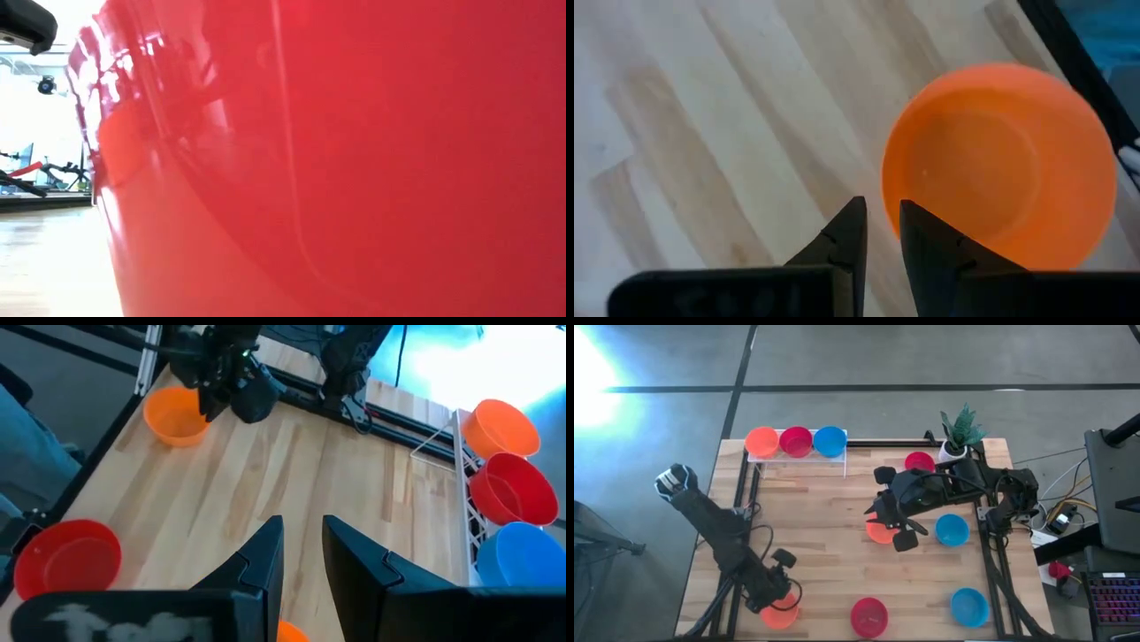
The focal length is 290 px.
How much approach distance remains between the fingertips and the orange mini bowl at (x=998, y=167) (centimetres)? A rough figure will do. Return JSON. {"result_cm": 7}
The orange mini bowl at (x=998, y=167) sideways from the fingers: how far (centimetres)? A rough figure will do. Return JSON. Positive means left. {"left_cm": -7}
